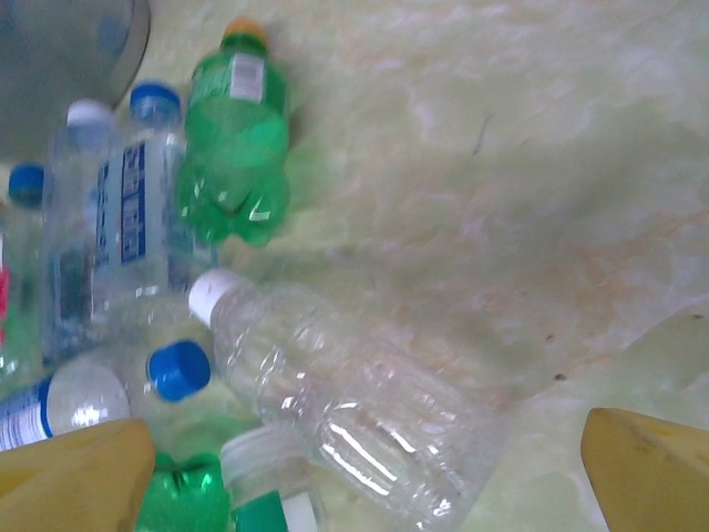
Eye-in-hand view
From this vantage point, how far off is the green bottle seen at x=233, y=144, in cm? Leave out the unit.
=> 22.5
For this image, determine the depth of the blue-capped bottle seen at x=83, y=394. Use cm. Leave out the unit.
=> 22.2
Can you tell if the spot at x=295, y=252 is closer to the camera than the spot at x=143, y=270? Return a boolean.
=> false
Range to the spot at x=116, y=167, in cm? Leave out the unit.
=> 25.2
I'd like the distance from the camera to the spot at x=610, y=81. Use cm. Leave out the unit.
=> 22.4
In the actual world, the blue-capped bottle seen at x=83, y=394 is how far from the green bottle seen at x=233, y=144, in cm? Leave out the unit.
=> 15.1
Does the spot at x=583, y=478 appear deeper in the image than the spot at x=449, y=197? Return a boolean.
=> false
